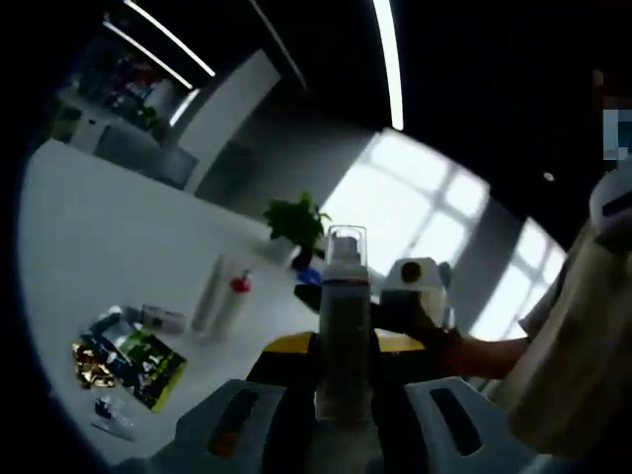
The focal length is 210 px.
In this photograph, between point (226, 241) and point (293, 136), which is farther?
point (293, 136)

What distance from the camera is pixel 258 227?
1485mm

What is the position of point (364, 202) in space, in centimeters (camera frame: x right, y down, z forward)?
(34.0, -48.0, 246.3)

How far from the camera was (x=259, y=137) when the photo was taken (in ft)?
9.501

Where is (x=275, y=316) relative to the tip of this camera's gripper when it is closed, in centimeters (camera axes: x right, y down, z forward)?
(-17.3, 15.9, 43.3)

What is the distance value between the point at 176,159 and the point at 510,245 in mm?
3715

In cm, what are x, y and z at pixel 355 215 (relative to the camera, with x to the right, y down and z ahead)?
(23.2, -32.4, 246.9)

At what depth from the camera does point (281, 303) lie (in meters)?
0.657

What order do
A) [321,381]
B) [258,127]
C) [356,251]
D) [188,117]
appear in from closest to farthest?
[321,381]
[356,251]
[188,117]
[258,127]

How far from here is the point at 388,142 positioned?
248.9 cm

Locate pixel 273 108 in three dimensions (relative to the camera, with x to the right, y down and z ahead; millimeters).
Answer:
(-1088, -2317, 2944)

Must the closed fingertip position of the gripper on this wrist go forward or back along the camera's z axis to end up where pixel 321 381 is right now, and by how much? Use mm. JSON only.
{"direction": "back", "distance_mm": 43}

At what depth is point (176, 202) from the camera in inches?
29.53

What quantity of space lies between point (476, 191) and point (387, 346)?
9.155 feet

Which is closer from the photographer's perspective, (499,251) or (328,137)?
(499,251)

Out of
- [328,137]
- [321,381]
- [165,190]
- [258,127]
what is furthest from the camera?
[258,127]

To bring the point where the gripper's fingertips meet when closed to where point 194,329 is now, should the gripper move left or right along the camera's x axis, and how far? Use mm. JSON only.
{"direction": "left", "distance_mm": 243}

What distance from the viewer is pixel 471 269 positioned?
80.87 inches

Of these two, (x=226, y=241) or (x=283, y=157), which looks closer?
(x=226, y=241)

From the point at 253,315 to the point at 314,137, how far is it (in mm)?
2792

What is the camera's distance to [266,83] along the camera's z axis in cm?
213.7

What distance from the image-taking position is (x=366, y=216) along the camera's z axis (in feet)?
8.001

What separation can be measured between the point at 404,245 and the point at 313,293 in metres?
2.260

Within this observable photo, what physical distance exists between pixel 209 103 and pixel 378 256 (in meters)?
2.776

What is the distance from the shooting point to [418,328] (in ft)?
0.694

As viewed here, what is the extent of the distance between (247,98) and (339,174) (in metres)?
1.666

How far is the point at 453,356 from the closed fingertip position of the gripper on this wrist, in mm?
206
